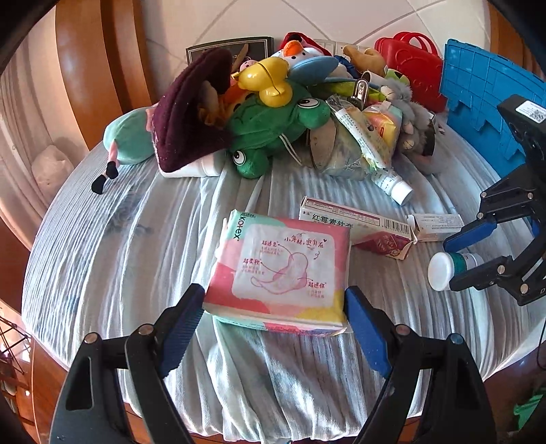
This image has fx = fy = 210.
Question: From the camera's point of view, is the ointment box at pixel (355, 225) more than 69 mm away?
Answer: Yes.

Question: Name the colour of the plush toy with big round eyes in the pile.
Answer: The plush toy with big round eyes is green.

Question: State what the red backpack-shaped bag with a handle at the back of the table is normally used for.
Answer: It is normally used for carrying and storing belongings.

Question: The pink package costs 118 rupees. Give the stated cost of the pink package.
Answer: 118 rupees

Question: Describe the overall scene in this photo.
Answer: A table covered with a shiny, wrinkled silvery cloth holds a pile of stuffed toys and assorted items at the back, with a pink package and some small boxes nearer the front. Black robotic gripper fingers reach in from the bottom around the pink package, and another black gripper holds a small round container at the right. A blue plastic crate stands at the back right.

